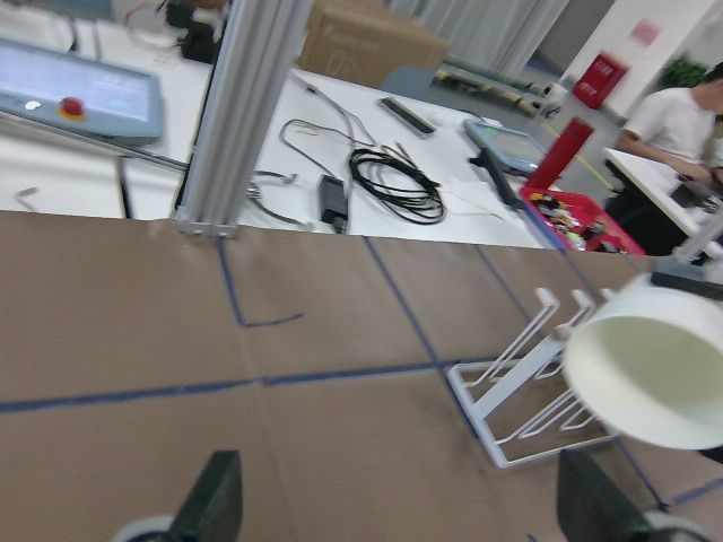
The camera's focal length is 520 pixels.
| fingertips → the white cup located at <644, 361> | 23.0 centimeters. |
